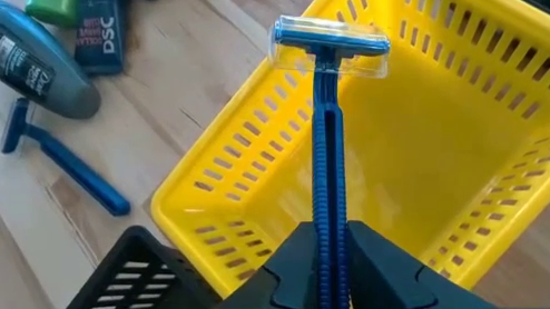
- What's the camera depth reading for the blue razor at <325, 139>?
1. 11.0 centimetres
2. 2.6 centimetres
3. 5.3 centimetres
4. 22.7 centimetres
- 1
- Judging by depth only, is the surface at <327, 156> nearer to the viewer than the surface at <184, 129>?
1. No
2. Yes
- 2
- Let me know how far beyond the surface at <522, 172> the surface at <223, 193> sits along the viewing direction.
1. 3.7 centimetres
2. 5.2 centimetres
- 1
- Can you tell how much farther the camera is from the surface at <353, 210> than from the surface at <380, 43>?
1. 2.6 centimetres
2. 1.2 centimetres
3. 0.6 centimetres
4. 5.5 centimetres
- 4
